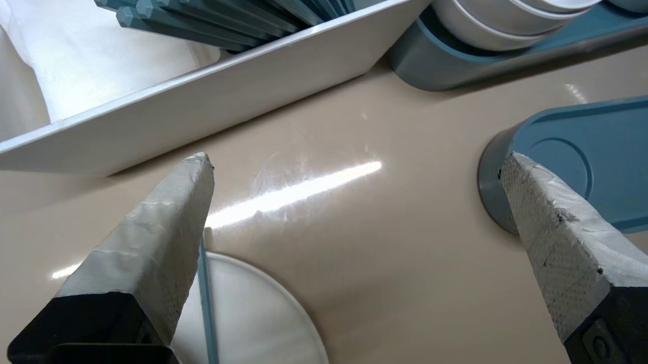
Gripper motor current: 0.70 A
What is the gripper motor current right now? The gripper motor current is 0.70 A.
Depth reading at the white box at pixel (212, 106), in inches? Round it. About 10 inches
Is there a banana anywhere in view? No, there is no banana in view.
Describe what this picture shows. Two gripper fingers wrapped in silvery tape reach over a shiny beige surface with a white plate, a white box holding blue-grey sticks, stacked white bowls and blue-grey trays.
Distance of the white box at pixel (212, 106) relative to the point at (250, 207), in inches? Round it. About 4 inches
